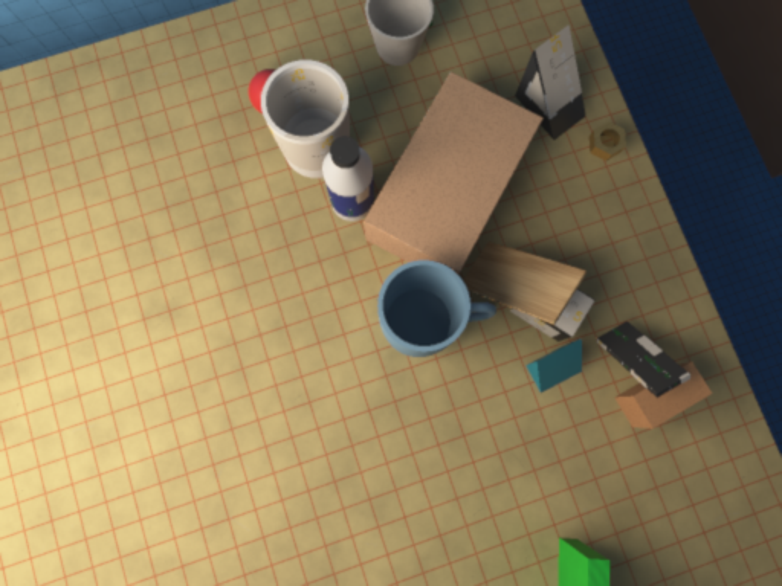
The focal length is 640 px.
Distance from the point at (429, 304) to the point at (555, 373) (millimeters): 165 millimeters
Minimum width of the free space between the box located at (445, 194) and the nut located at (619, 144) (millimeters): 77 millimeters
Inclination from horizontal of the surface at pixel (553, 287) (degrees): 42 degrees
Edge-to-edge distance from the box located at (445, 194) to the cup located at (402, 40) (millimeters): 59 millimeters
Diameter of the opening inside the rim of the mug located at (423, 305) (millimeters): 84 millimeters
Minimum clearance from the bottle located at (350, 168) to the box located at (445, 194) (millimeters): 12 millimeters
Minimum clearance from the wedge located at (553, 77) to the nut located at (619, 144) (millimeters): 23 millimeters
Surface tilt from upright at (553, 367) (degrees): 32 degrees
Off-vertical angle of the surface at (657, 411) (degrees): 90 degrees
